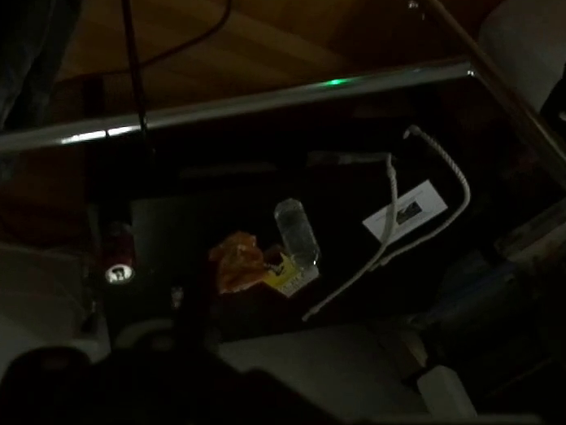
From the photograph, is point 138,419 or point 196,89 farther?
point 196,89

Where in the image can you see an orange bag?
[240, 260]

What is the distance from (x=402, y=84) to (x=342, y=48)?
3.257 ft

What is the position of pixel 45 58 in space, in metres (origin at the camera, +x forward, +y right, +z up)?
(0.910, -0.366, 0.237)

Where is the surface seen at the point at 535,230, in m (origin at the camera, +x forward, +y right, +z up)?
(1.773, 0.739, -0.052)

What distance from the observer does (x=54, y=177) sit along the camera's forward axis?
5.255 ft

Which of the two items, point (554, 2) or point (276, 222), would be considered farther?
point (554, 2)

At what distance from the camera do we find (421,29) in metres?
1.597

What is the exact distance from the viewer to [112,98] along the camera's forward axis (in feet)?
4.888

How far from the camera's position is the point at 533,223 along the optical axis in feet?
5.877

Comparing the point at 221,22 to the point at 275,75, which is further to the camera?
the point at 275,75

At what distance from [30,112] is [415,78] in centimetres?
54.8

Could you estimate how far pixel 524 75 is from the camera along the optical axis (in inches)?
58.40

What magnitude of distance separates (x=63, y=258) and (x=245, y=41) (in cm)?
84.6

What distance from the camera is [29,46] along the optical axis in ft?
2.669

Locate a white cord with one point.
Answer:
[467, 192]

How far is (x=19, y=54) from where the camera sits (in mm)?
781

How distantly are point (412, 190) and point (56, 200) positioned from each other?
97.4 cm

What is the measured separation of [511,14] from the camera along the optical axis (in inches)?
60.83
